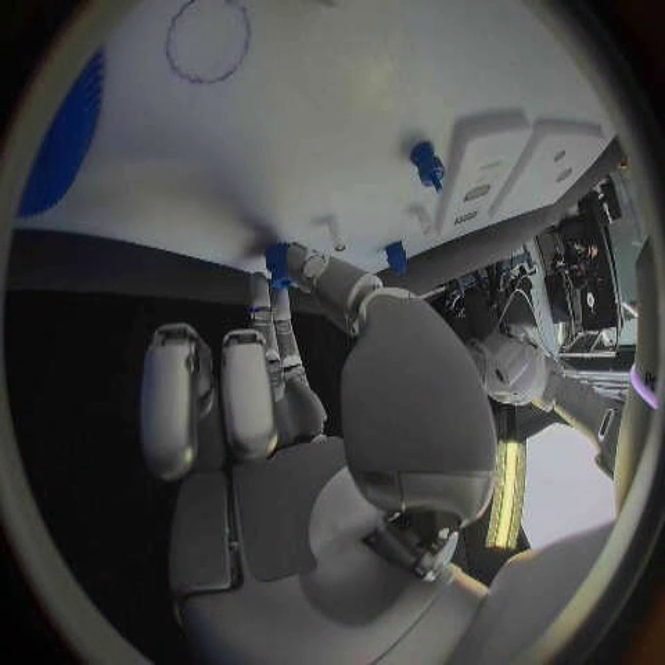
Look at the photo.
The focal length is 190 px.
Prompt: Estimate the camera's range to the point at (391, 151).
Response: roughly 7.9cm

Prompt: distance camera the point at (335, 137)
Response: roughly 6.7cm

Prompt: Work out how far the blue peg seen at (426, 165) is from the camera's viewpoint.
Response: roughly 7.9cm

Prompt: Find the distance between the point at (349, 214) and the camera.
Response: roughly 12.5cm

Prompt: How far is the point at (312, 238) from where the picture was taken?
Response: roughly 14.1cm

